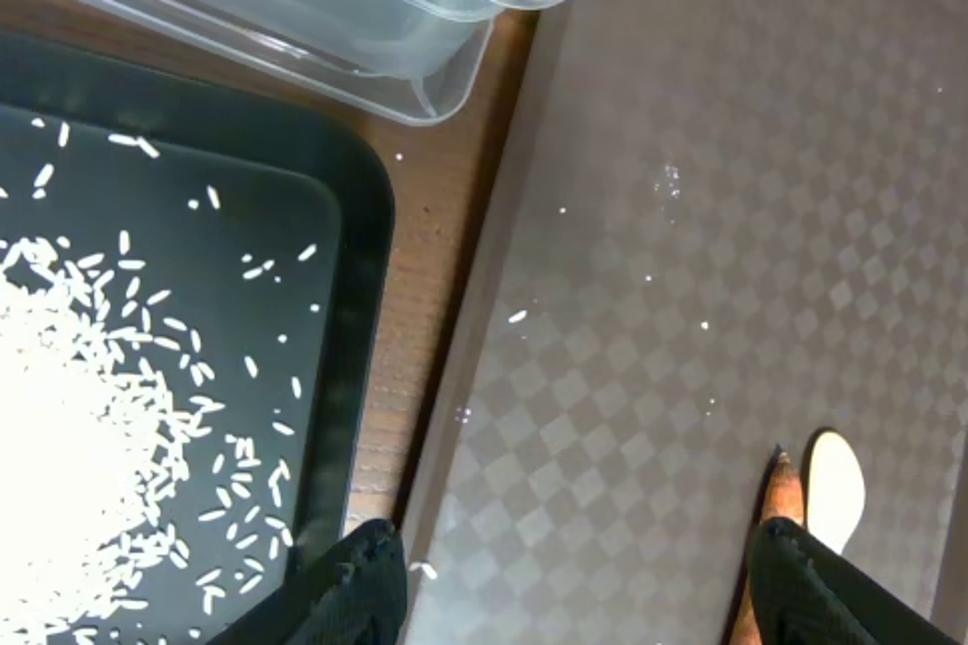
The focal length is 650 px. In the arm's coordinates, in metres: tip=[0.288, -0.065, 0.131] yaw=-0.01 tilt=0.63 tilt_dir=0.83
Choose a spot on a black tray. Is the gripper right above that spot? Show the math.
Black tray: pixel (297, 177)
Going straight down, the gripper lands at: (389, 416)
Error right in the picture ≈ -0.029 m
Error up in the picture ≈ 0.078 m
Picture right, in the arm's axes = (cos(yaw), sin(yaw)) = (cos(-0.01), sin(-0.01)) = (1.000, -0.010)
Picture up, in the arm's axes = (-sin(yaw), cos(yaw)) = (0.010, 1.000)
Move = error right * picture right + error up * picture up = -0.029 * (1.000, -0.010) + 0.078 * (0.010, 1.000) = (-0.028, 0.078) m
New position = tip + move = (0.288, -0.065) + (-0.028, 0.078) = (0.260, 0.013) m
Length of the move = sqrt((-0.028)^2 + 0.078^2) = 0.083 m
Lined up (within 0.02 m)? 0.083 >= 0.02, so no
